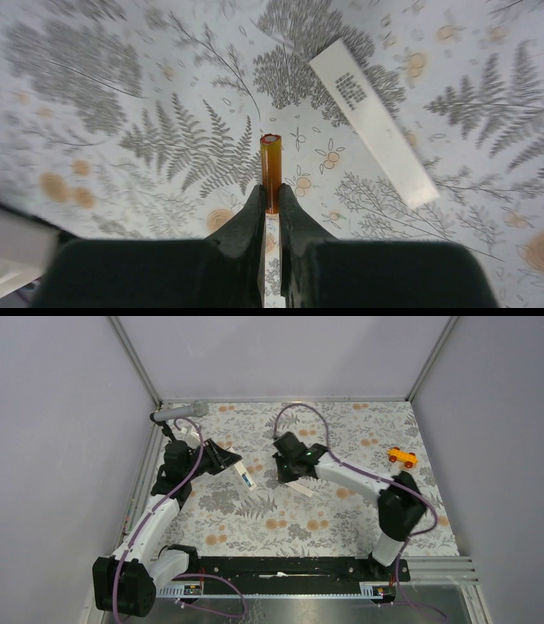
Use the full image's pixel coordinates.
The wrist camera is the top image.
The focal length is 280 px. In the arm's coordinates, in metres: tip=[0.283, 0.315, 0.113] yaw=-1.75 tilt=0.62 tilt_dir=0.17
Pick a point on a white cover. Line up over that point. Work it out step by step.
White cover: pixel (374, 124)
Going straight down, the gripper lands at: (301, 145)
Offset right in the picture ~ 0.058 m
Offset up in the picture ~ 0.021 m
Picture right, in the arm's axes = (cos(yaw), sin(yaw)) = (cos(-1.75), sin(-1.75)) = (-0.178, -0.984)
Picture up, in the arm's axes = (-sin(yaw), cos(yaw)) = (0.984, -0.178)
Move = offset right * picture right + offset up * picture up = 0.058 * (-0.178, -0.984) + 0.021 * (0.984, -0.178) = (0.010, -0.061) m
New position = tip + move = (0.283, 0.315) + (0.010, -0.061) = (0.293, 0.254) m
Length of the move = sqrt(0.010**2 + (-0.061)**2) = 0.062 m
Already lined up (within 0.02 m)? 0.062 >= 0.02, so no
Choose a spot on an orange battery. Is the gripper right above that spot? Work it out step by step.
Orange battery: pixel (271, 169)
Going straight down, the gripper lands at: (301, 145)
Offset right in the picture ~ -0.001 m
Offset up in the picture ~ 0.012 m, ignoring height (the point only appears below the landing spot because of the viewpoint)
Picture right, in the arm's axes = (cos(yaw), sin(yaw)) = (cos(-1.75), sin(-1.75)) = (-0.178, -0.984)
Picture up, in the arm's axes = (-sin(yaw), cos(yaw)) = (0.984, -0.178)
Move = offset right * picture right + offset up * picture up = -0.001 * (-0.178, -0.984) + 0.012 * (0.984, -0.178) = (0.012, -0.001) m
New position = tip + move = (0.283, 0.315) + (0.012, -0.001) = (0.295, 0.314) m
Length of the move = sqrt(0.012**2 + (-0.001)**2) = 0.012 m
Lined up (within 0.02 m)? 0.012 < 0.02, so yes
